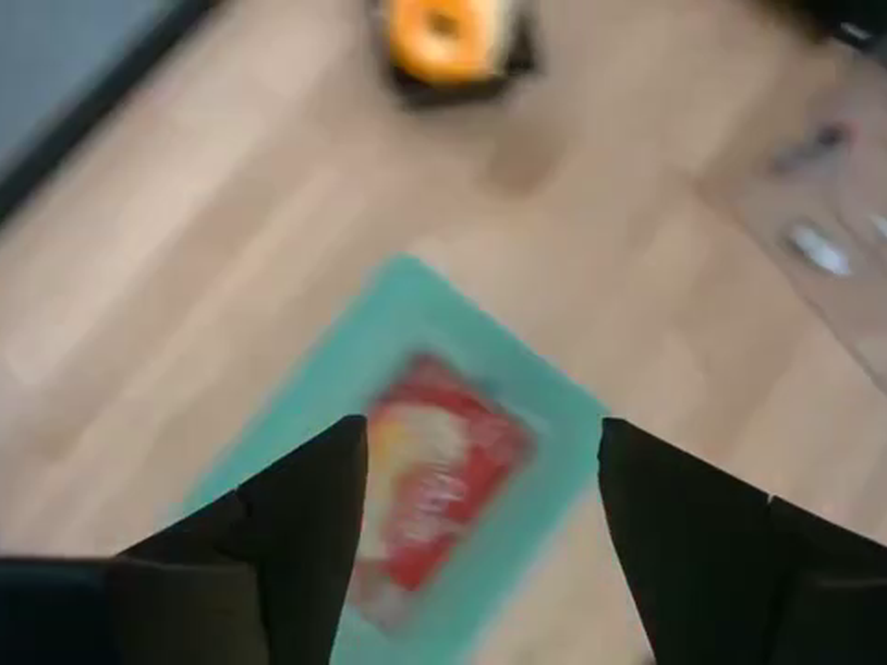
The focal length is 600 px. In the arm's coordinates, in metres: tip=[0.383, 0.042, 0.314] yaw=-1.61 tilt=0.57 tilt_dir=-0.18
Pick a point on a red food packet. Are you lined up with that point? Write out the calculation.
Red food packet: at (438, 470)
Where the gripper would land: (401, 461)
Offset right in the picture ≈ 0.026 m
Offset up in the picture ≈ -0.006 m
Picture right, in the arm's axes = (cos(yaw), sin(yaw)) = (cos(-1.61), sin(-1.61)) = (-0.039, -0.999)
Picture up, in the arm's axes = (-sin(yaw), cos(yaw)) = (0.999, -0.039)
Move = offset right × picture right + offset up × picture up = 0.026 × (-0.039, -0.999) + (-0.006) × (0.999, -0.039) = (-0.007, -0.026) m
Target = tip + move = (0.383, 0.042) + (-0.007, -0.026) = (0.376, 0.016) m
Distance to move = √((-0.007)² + (-0.026)²) = 0.027 m
Lined up (within 0.02 m)? 0.027 ≥ 0.02, so no
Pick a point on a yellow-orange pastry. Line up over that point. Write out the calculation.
Yellow-orange pastry: at (448, 34)
Where the gripper would land: (401, 461)
Offset right in the picture ≈ 0.028 m
Offset up in the picture ≈ 0.290 m
Picture right, in the arm's axes = (cos(yaw), sin(yaw)) = (cos(-1.61), sin(-1.61)) = (-0.039, -0.999)
Picture up, in the arm's axes = (-sin(yaw), cos(yaw)) = (0.999, -0.039)
Move = offset right × picture right + offset up × picture up = 0.028 × (-0.039, -0.999) + 0.290 × (0.999, -0.039) = (0.289, -0.039) m
Target = tip + move = (0.383, 0.042) + (0.289, -0.039) = (0.672, 0.003) m
Distance to move = √(0.289² + (-0.039)²) = 0.292 m
Lined up to begin with (within 0.02 m)? 0.292 ≥ 0.02, so no
